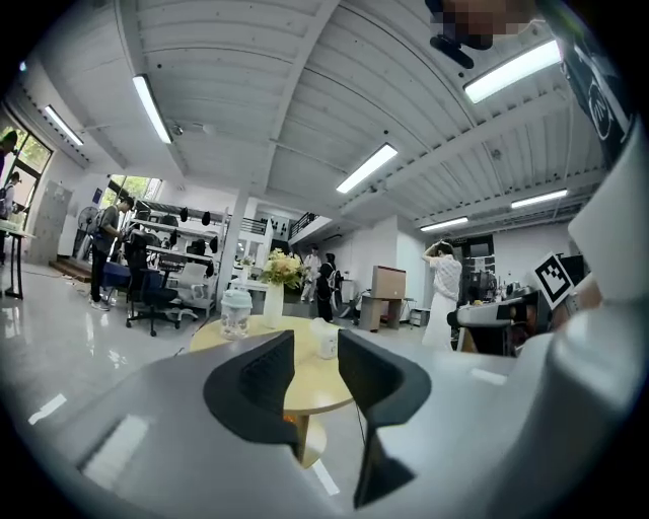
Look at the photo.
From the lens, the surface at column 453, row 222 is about 287.2cm away.
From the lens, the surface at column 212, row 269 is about 222.8cm away.
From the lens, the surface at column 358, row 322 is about 325.5cm away.
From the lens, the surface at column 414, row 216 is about 387.6cm away.
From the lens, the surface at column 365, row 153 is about 208.0cm away.
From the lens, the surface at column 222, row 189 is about 296.5cm away.
